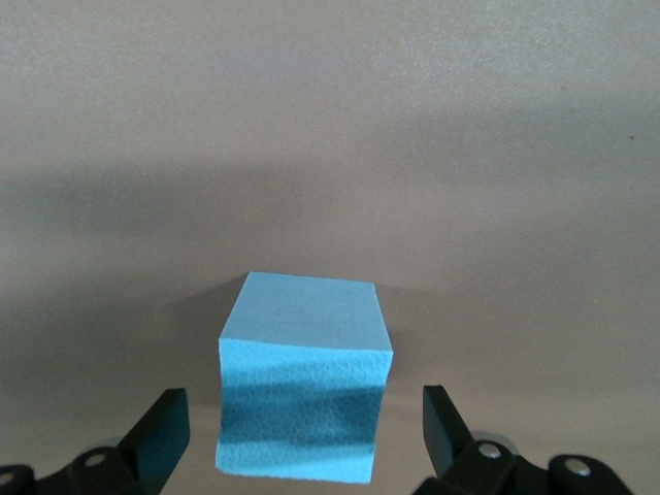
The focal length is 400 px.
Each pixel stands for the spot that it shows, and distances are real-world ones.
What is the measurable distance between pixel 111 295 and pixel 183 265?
40mm

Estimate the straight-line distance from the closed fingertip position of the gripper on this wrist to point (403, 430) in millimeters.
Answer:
88

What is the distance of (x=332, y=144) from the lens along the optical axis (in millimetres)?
175

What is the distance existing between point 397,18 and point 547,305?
0.15m

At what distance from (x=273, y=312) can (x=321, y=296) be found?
26 millimetres

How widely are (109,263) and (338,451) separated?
0.14 metres

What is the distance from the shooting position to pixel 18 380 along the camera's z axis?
0.684 ft

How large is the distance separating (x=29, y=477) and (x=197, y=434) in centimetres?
12.7

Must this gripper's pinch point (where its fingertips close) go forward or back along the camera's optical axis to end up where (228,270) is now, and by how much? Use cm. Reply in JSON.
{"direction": "forward", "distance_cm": 2.9}

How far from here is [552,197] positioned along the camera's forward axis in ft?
0.60

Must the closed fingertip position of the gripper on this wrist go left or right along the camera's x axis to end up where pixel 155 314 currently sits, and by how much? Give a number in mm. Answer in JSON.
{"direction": "left", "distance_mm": 78}

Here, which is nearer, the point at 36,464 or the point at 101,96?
the point at 101,96

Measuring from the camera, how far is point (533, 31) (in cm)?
16.2

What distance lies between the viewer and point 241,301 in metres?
0.16

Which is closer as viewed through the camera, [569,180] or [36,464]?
[569,180]

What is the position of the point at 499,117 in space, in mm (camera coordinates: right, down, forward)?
(72, -57, 172)

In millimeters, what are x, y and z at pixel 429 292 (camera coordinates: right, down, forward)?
(48, 21, 198)

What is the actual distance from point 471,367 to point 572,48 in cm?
15.6

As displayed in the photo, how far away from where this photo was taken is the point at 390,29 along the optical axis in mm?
161

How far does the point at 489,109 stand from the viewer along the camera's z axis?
17.1 cm

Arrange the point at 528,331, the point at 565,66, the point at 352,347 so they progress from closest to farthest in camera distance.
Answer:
the point at 352,347 < the point at 565,66 < the point at 528,331

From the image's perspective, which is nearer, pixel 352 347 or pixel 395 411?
pixel 352 347

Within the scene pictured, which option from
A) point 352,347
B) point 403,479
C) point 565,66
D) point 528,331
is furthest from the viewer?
point 403,479

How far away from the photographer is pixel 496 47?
0.16m

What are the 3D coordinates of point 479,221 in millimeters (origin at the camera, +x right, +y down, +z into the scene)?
(69, -13, 186)

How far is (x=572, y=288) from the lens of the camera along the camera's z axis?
0.648 ft

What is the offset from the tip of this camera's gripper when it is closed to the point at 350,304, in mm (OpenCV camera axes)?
(18, -37, 2)
